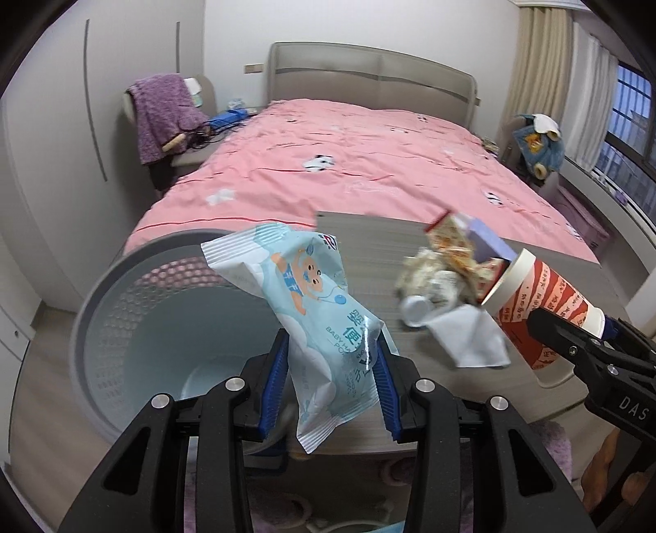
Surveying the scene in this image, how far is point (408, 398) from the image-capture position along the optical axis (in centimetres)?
7.2

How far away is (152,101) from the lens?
2.338 ft

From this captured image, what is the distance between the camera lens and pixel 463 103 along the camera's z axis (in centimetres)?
169.1

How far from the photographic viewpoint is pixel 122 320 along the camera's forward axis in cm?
24.3

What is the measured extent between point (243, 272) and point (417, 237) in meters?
0.308

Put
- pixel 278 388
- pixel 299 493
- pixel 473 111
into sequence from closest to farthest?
pixel 278 388 < pixel 299 493 < pixel 473 111

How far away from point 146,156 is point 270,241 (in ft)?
4.140

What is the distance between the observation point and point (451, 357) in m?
0.224

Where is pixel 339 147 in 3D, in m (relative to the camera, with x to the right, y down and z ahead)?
(0.035, -0.465, 0.805)

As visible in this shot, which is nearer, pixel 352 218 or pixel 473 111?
pixel 352 218

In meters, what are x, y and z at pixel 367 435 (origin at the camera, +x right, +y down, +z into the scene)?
(0.030, 0.124, 0.173)

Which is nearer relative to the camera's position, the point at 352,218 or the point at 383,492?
the point at 352,218

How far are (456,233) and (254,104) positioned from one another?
7.923ft

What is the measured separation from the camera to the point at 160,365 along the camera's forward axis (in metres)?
0.303

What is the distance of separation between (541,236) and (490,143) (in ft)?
6.663

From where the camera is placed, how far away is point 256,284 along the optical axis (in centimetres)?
9.4

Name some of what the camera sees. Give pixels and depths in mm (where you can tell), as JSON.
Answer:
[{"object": "cup", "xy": [540, 303], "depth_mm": 111}, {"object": "grey mesh waste basket", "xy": [122, 311]}, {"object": "white tissue", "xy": [471, 340], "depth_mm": 217}, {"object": "pink bed", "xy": [349, 163], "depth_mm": 702}, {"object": "red snack wrapper", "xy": [451, 242], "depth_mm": 274}]

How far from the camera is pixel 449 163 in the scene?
2.903 ft
